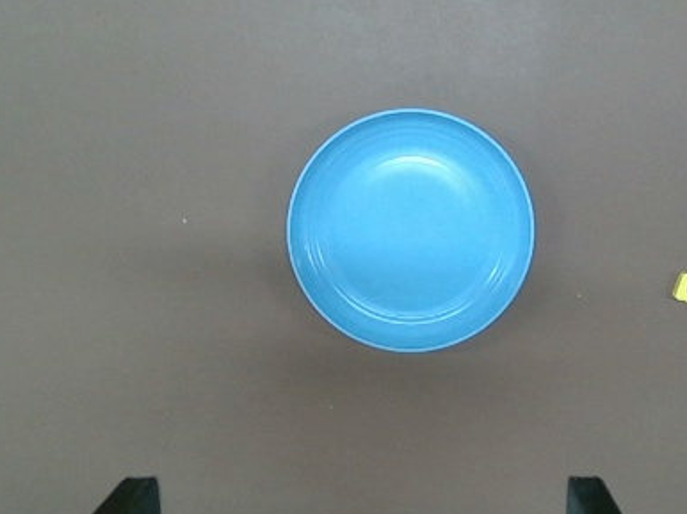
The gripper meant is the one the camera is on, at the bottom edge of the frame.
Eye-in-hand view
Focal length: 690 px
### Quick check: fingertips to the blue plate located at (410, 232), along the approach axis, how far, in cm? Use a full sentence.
Measured along the approach axis, the fingertips are short of the blue plate by 40.9 cm.

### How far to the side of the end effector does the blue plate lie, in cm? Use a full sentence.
The left/right gap between the gripper fingers and the blue plate measures 1.0 cm right.

